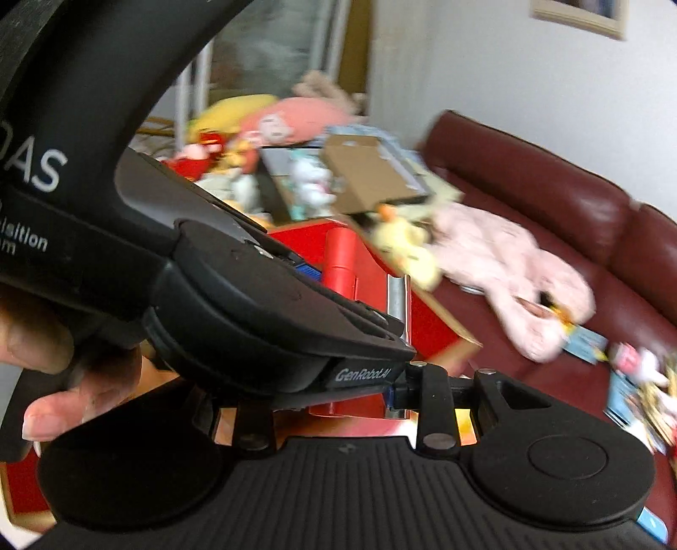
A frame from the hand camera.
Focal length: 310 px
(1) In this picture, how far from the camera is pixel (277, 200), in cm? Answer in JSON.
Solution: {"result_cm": 80.4}
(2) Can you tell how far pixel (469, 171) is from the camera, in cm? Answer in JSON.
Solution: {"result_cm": 114.7}
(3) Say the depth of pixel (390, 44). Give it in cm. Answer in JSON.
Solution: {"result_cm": 122.6}
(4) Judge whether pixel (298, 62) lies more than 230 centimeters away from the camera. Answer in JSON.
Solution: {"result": false}
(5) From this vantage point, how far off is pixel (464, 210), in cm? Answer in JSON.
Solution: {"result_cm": 94.0}
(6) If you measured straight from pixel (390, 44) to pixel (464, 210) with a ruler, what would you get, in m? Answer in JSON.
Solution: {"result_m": 0.970}
